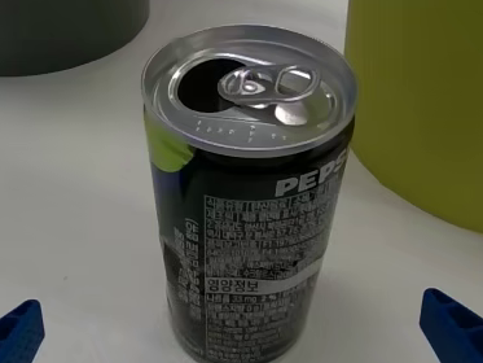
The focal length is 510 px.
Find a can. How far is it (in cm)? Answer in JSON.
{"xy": [247, 154], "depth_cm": 10.7}
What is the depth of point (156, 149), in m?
0.12
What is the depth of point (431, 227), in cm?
22.4
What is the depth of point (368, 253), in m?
0.21
